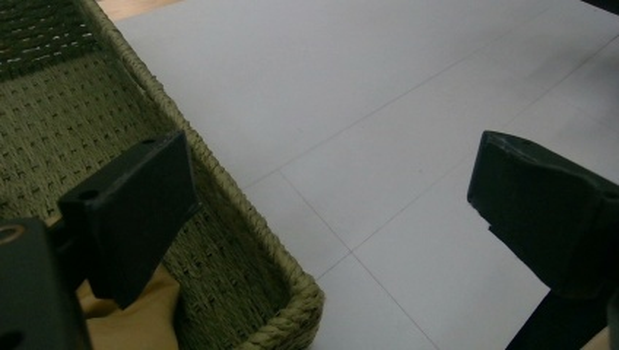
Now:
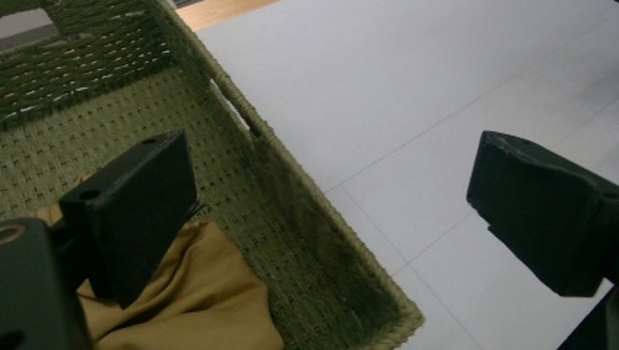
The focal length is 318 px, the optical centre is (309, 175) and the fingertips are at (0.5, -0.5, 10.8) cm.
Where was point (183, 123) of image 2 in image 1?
[102, 109]
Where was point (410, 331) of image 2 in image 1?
[303, 313]
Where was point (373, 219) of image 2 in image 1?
[312, 205]
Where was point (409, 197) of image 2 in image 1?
[354, 181]
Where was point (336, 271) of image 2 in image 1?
[261, 264]
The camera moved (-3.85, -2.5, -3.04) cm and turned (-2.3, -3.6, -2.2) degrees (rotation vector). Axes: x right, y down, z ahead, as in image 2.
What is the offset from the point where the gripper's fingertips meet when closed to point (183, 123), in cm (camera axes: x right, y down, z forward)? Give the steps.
In image 1: (102, 109)
Lens distortion: small
Corrected for the turn = (102, 109) rotated by (2.3, 3.6, 2.2) degrees = (130, 91)
Disparity in x = 130 - 183 = -53 px
Pixels from centre = 130 - 309 = -179 px
Depth = (focal length · move right - pixels from centre · move ahead) / disparity = (318 · (-3.85) - (-179) · (-3.04)) / (-53) = (-1224.3 - 544.16) / (-53) = -1768.46 / (-53) = 33.4 cm
Right of the camera ≈ -13.4 cm
Down from the camera ≈ -5.5 cm
Offset = (right, down, depth) - fingertips = (-13.4, -5.5, 33.4) - (0.5, -0.5, 10.8) = (-13.9, -5.0, 22.6) cm
Is that point where the fingertips would close? no
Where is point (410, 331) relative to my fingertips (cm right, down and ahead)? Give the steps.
In image 1: (303, 313)
Lens distortion: small
Corrected for the turn = (303, 313) rotated by (2.3, 3.6, 2.2) degrees = (318, 298)
Disparity in x = 318 - 410 = -92 px
Pixels from centre = 318 - 309 = 9 px
Depth = (focal length · move right - pixels from centre · move ahead) / disparity = (318 · (-3.85) - 9 · (-3.04)) / (-92) = (-1224.3 - (-27.36)) / (-92) = -1196.94 / (-92) = 13.0 cm
Right of the camera = (x - centre x) · depth / focal length = (410 - 309) · 13.0 / 318 = 4.1 cm
Down from the camera = (y - centre y) · depth / focal length = (331 - 175) · 13.0 / 318 = 6.4 cm
Offset = (right, down, depth) - fingertips = (4.1, 6.4, 13.0) - (0.5, -0.5, 10.8) = (3.6, 6.9, 2.2) cm
Is that point where the fingertips would close? no
